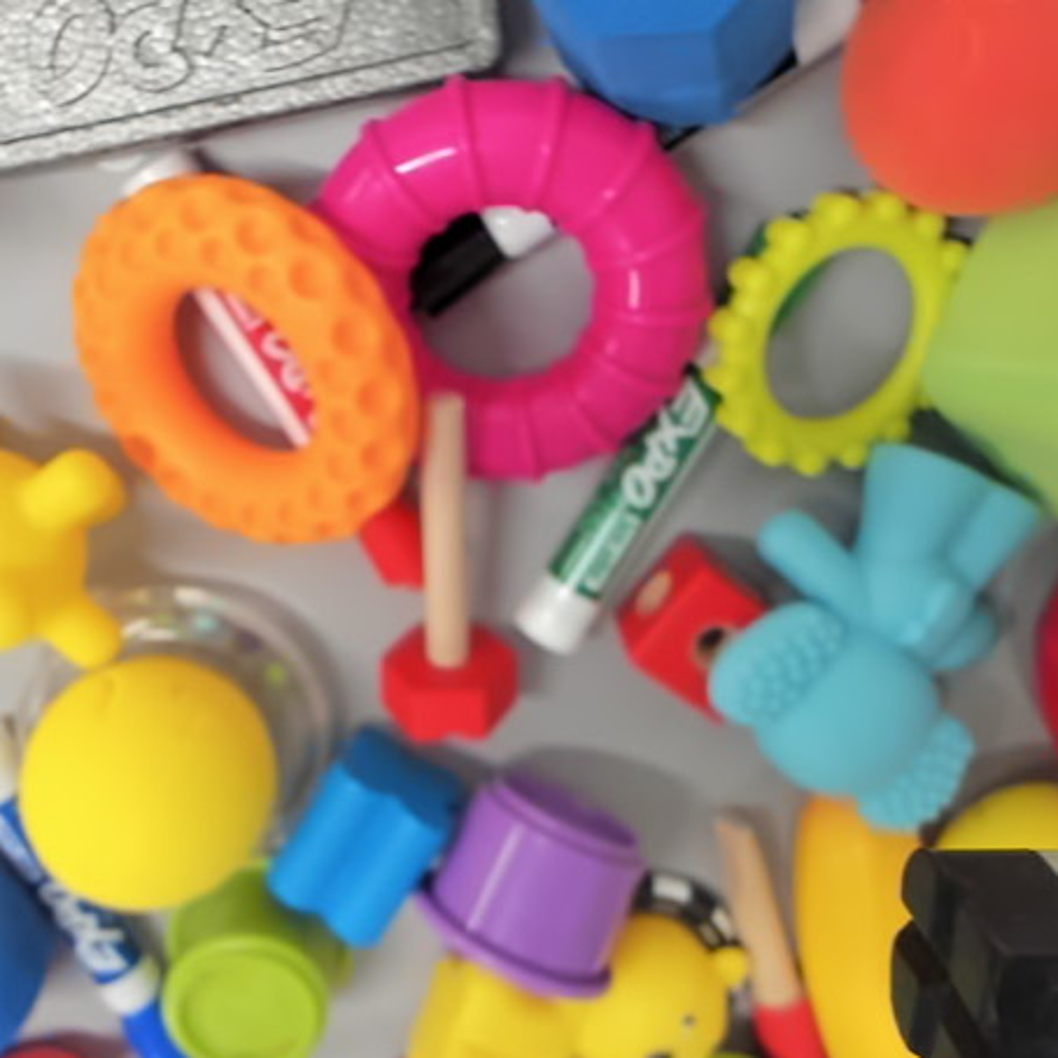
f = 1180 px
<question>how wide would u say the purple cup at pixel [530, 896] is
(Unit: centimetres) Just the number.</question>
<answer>4.8</answer>
